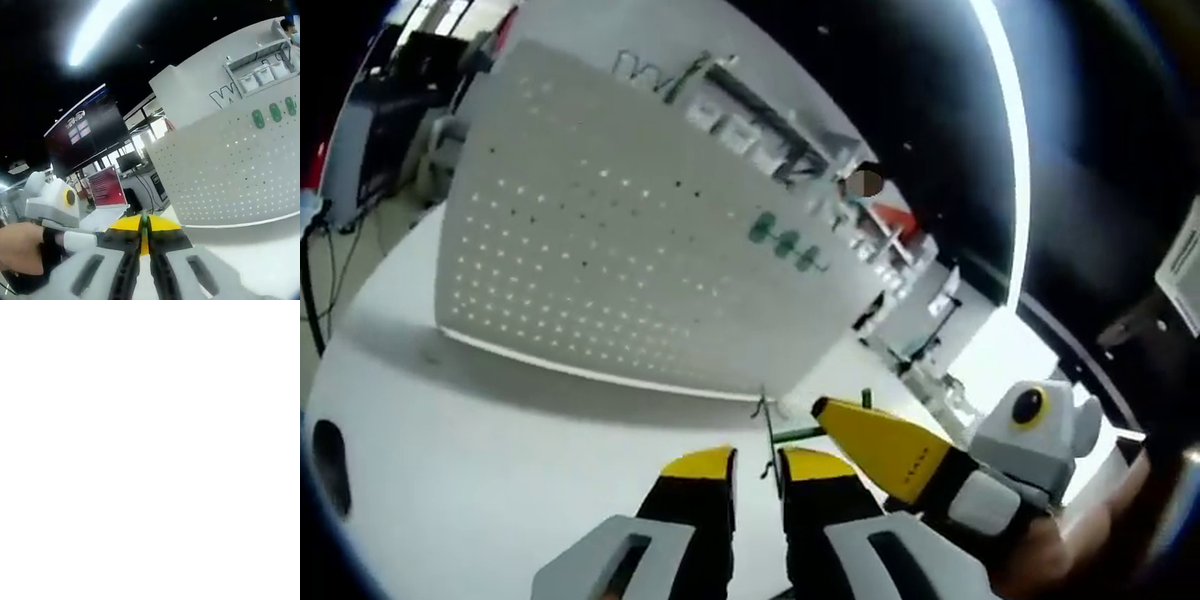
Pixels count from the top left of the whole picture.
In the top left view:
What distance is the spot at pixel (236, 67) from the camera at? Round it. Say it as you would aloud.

one hundred sixty-two centimetres

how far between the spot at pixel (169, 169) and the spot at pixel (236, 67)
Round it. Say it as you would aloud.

two hundred forty-three centimetres

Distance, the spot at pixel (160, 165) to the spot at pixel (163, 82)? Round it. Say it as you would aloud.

two hundred eighty-four centimetres

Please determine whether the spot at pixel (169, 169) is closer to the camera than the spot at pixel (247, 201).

no

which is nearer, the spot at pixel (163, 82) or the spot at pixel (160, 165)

the spot at pixel (160, 165)

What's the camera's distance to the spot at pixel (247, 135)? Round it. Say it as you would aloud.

twenty-five centimetres

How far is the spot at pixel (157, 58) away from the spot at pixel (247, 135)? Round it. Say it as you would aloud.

two hundred seventy-four centimetres

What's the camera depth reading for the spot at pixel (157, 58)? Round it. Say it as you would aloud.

two hundred twenty-six centimetres

